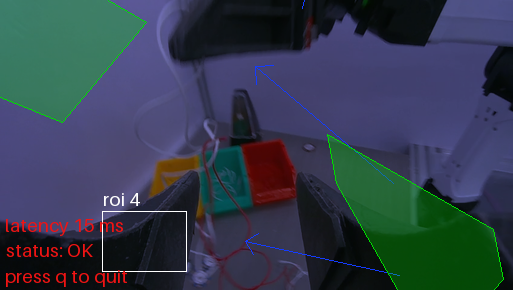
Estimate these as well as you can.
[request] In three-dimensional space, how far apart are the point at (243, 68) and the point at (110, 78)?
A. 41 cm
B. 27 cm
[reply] A.
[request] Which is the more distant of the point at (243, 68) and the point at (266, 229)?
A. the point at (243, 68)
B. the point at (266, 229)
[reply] A.
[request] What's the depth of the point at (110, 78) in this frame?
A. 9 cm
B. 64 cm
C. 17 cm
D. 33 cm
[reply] B.
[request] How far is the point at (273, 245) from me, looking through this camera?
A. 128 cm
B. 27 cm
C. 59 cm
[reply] C.
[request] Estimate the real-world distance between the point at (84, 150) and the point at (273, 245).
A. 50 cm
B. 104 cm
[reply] A.
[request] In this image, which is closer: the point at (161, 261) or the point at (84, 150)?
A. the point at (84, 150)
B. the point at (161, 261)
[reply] B.
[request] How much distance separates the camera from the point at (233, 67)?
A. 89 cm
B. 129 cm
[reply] A.
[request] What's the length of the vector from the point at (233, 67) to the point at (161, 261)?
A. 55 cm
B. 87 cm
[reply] B.
